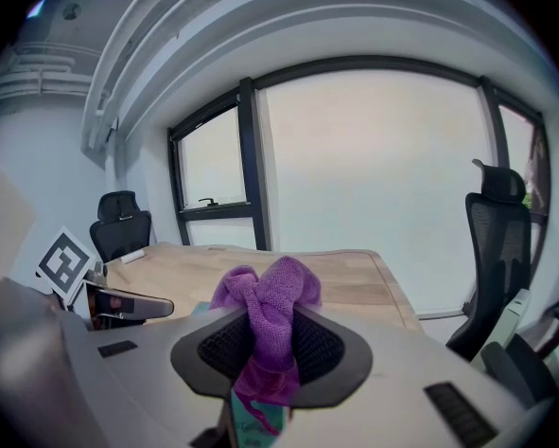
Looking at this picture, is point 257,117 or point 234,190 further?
point 234,190

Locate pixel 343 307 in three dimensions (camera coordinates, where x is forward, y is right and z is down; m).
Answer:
(0.236, 0.126, 0.159)

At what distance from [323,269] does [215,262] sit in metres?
0.387

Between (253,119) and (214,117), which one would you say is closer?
(253,119)

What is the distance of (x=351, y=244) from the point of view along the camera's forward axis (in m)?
0.805

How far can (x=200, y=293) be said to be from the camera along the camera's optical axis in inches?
12.40

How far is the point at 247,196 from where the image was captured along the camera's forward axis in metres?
0.893

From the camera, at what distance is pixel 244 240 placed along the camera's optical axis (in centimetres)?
104.0

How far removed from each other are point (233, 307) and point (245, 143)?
3.015 feet

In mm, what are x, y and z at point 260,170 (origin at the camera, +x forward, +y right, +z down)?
(845, -114, -331)

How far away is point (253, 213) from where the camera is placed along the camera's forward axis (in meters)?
0.887

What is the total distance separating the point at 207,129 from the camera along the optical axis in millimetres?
958

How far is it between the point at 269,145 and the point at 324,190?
454mm

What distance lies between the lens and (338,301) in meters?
0.255

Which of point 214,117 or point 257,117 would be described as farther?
point 214,117

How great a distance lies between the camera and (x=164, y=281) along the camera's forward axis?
0.364 m

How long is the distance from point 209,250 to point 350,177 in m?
0.831

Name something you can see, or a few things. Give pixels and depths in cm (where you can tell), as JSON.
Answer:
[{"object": "cloth", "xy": [269, 298], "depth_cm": 8.2}, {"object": "book", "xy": [255, 439]}]
